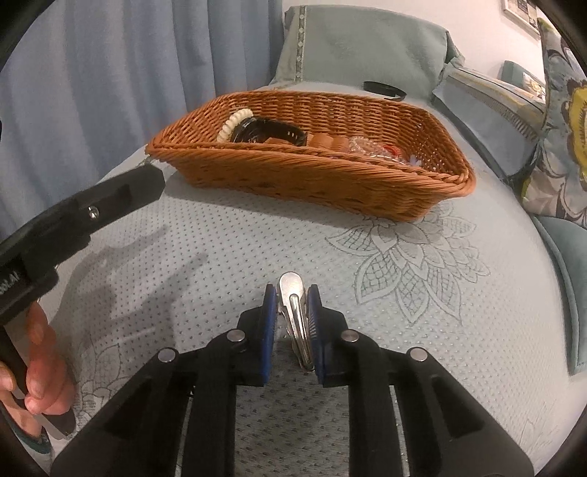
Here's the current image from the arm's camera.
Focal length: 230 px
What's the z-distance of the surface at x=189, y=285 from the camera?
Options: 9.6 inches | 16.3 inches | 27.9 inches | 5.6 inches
5.6 inches
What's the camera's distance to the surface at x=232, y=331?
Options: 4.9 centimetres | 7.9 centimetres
7.9 centimetres
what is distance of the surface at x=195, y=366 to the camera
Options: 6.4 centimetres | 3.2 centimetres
6.4 centimetres
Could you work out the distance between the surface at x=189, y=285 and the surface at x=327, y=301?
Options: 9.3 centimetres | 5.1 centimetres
9.3 centimetres
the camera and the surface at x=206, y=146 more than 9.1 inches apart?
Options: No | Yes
No
